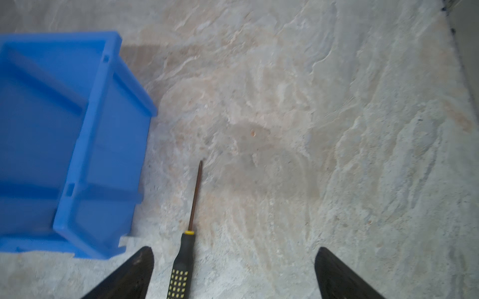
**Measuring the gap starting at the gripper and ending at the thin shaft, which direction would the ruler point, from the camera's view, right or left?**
left

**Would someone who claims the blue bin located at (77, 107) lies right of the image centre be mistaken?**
yes

